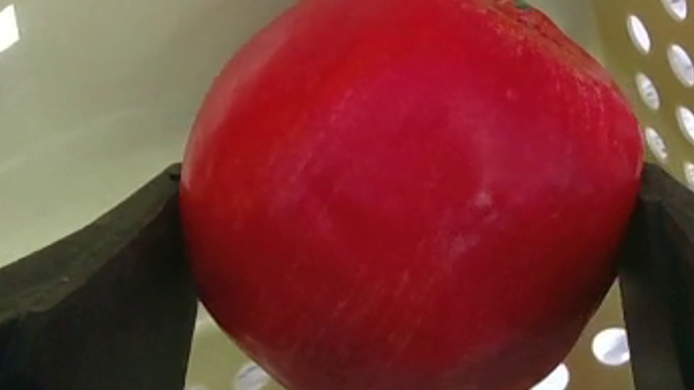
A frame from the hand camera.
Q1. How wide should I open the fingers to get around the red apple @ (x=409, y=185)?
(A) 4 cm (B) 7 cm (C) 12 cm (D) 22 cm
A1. B

